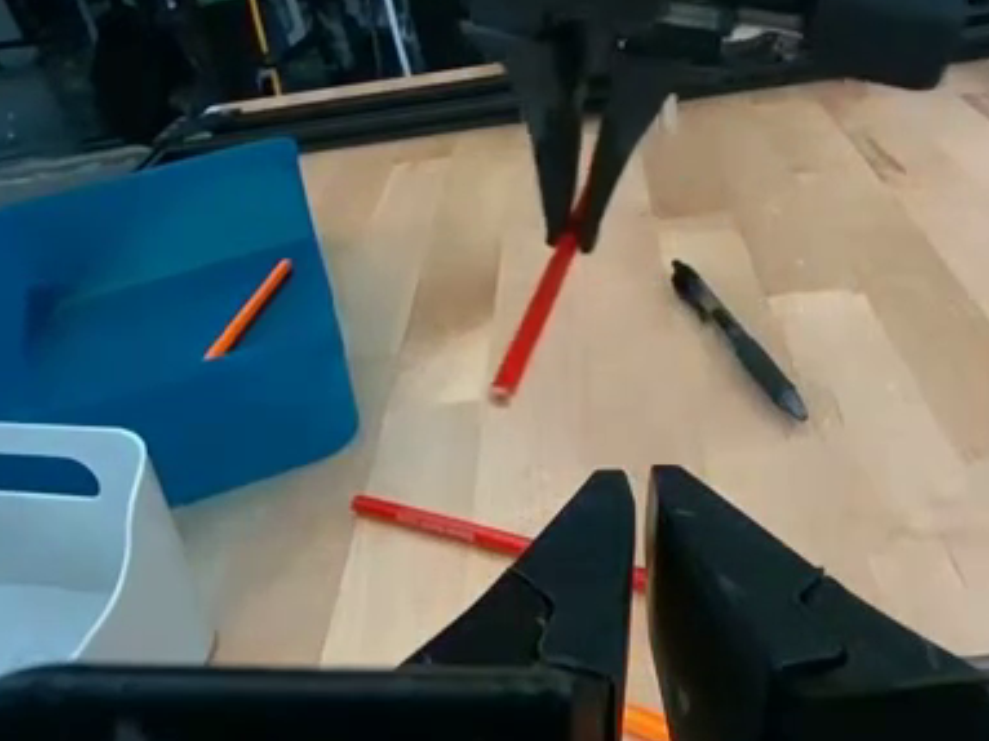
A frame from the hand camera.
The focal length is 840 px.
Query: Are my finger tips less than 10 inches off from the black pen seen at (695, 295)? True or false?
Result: false
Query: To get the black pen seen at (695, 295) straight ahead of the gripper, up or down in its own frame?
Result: down
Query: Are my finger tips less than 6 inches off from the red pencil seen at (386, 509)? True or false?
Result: false
